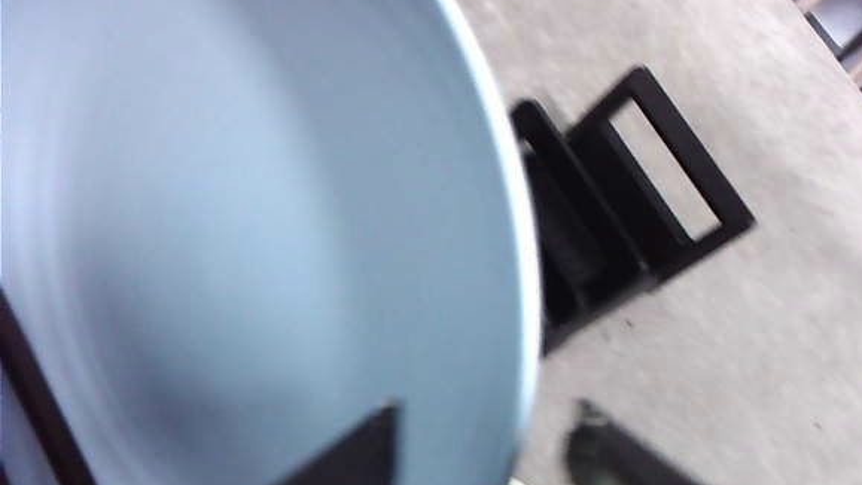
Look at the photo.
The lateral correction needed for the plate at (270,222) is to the left.
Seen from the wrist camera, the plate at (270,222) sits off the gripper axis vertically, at 2.7 cm up.
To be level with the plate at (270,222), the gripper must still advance 5.2 cm.
